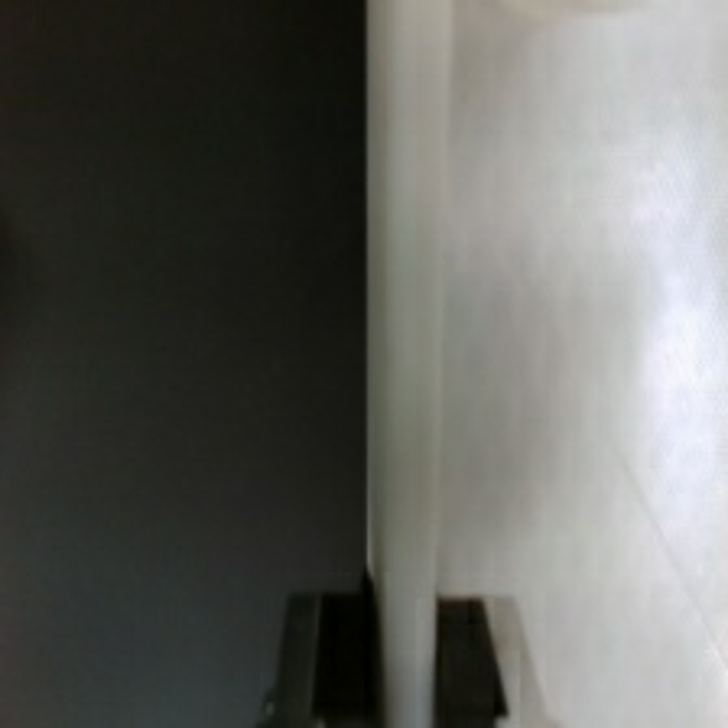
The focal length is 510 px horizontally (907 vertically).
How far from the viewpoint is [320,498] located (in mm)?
121

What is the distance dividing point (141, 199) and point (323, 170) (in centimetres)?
4.0

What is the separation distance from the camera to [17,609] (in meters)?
0.128

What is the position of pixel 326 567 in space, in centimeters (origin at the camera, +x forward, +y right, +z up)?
(12.3, -1.0, -2.8)

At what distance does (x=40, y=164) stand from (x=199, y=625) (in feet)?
0.227

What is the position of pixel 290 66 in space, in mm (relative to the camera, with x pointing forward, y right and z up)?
(106, -16, 34)

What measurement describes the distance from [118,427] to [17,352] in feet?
0.078

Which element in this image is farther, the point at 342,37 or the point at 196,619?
the point at 196,619

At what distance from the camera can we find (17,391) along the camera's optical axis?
11.9 centimetres

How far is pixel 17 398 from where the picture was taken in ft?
0.391

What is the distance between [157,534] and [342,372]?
0.168 feet

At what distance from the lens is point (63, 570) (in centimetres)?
12.6

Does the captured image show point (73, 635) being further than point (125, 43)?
Yes

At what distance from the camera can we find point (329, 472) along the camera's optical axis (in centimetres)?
12.0

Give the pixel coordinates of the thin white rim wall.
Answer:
(401, 391)

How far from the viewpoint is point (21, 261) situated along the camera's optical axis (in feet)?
0.375

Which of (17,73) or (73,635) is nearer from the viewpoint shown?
(17,73)

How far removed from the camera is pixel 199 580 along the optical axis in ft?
0.411
